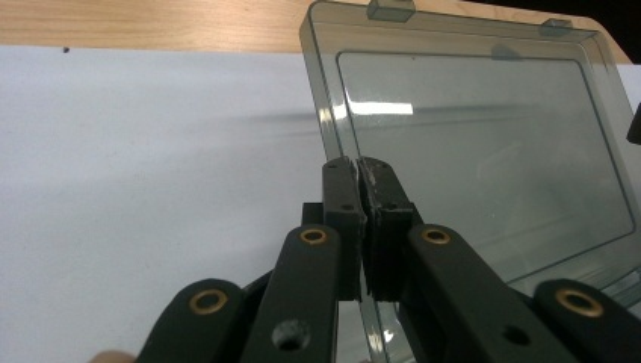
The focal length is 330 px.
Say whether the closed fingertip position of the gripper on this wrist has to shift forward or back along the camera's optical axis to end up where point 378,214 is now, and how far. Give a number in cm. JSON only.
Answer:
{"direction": "back", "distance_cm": 3.1}

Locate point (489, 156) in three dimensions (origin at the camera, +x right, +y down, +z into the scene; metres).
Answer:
(0.092, -0.014, 0.179)

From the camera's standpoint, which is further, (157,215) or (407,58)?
(407,58)

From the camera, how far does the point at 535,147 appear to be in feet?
0.625

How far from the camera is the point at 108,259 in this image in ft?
0.390

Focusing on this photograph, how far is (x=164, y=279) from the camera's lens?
0.122 m

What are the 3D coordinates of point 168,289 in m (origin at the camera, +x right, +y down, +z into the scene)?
(-0.056, 0.040, 0.121)

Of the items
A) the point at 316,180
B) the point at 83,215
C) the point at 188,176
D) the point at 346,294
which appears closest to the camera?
the point at 346,294

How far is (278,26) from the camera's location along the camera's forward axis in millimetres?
233

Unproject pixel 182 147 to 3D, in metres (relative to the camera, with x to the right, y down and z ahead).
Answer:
(-0.062, -0.016, 0.147)

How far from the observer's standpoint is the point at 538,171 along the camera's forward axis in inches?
7.58

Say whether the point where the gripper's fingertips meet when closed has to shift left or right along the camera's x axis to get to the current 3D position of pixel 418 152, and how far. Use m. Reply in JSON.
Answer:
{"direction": "right", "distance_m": 0.038}

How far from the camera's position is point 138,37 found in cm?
19.0

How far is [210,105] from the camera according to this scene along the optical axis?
161 millimetres

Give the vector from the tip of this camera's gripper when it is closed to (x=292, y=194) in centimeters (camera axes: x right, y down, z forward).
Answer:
(-2.3, 0.4, 4.4)

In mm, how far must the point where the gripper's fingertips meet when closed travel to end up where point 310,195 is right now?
49

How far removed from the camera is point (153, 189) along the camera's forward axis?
0.135 meters

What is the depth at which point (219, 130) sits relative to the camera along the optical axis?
157 millimetres

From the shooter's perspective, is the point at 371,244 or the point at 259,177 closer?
the point at 371,244

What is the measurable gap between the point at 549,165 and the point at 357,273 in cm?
17.4

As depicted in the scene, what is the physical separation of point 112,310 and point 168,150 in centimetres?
6.7

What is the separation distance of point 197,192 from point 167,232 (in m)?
0.020

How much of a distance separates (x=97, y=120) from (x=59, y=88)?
2.2cm

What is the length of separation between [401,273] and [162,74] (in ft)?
0.477

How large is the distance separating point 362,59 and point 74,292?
0.146 m

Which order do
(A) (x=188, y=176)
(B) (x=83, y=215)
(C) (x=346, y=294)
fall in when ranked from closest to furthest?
(C) (x=346, y=294)
(B) (x=83, y=215)
(A) (x=188, y=176)
